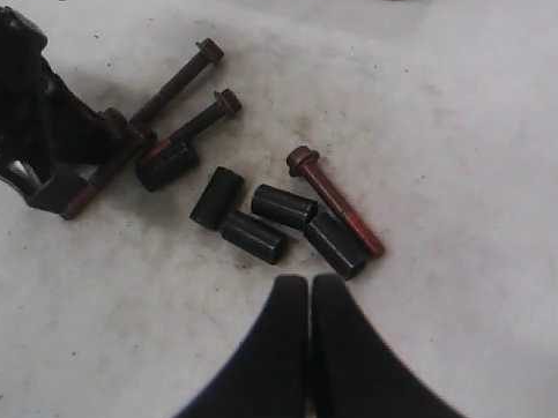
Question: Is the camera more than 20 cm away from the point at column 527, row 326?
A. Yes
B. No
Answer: A

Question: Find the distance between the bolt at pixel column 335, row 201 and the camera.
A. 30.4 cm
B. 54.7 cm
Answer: A

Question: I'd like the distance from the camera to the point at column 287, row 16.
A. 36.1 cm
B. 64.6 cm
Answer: A

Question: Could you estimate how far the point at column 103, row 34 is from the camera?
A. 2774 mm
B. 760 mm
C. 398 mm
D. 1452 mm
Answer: C

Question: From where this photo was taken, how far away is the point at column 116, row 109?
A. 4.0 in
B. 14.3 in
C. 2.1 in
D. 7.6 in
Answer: B

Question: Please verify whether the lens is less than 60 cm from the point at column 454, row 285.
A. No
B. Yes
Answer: B

